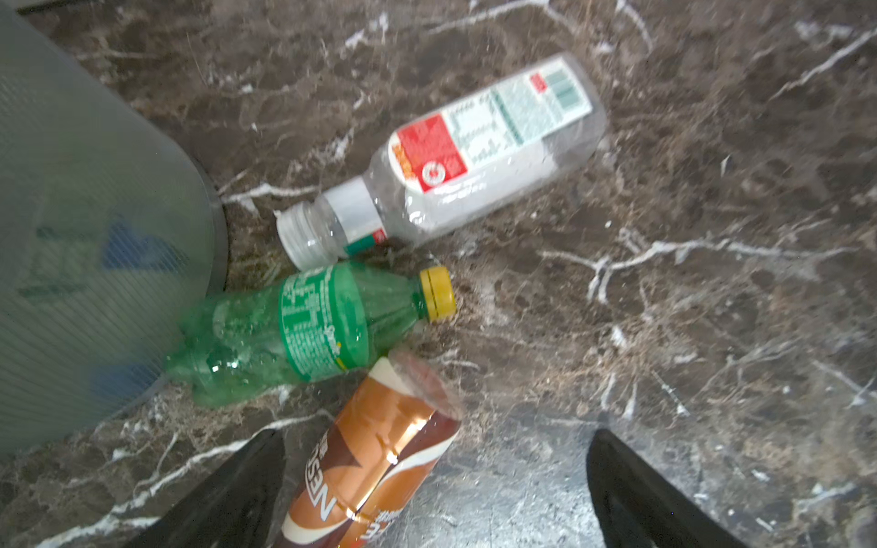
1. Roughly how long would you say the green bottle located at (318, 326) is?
about 15.9 centimetres
